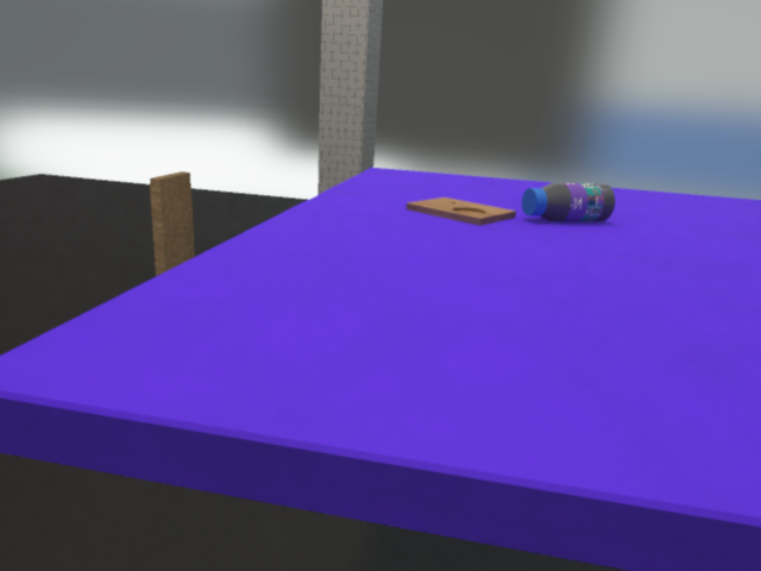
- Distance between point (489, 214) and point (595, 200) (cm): 12.1
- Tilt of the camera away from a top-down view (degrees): 72
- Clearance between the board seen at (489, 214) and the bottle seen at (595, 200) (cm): 0.8
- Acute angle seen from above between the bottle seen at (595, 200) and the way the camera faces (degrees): 72
